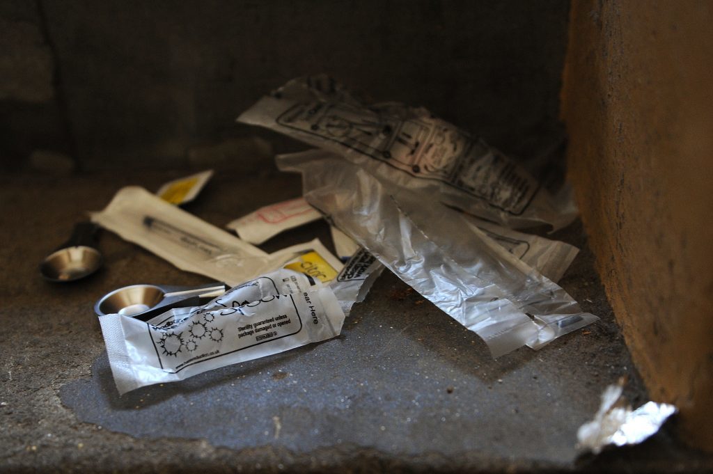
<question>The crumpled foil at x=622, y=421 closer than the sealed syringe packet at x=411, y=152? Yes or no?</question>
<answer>Yes</answer>
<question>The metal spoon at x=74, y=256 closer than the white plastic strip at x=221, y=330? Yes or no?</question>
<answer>No</answer>
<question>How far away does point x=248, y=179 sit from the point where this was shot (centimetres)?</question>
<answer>Roughly 55.2 centimetres</answer>
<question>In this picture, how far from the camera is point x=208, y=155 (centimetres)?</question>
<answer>Roughly 55.6 centimetres</answer>
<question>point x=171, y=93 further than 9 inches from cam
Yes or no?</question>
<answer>Yes</answer>
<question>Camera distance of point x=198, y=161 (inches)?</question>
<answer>Roughly 22.0 inches</answer>
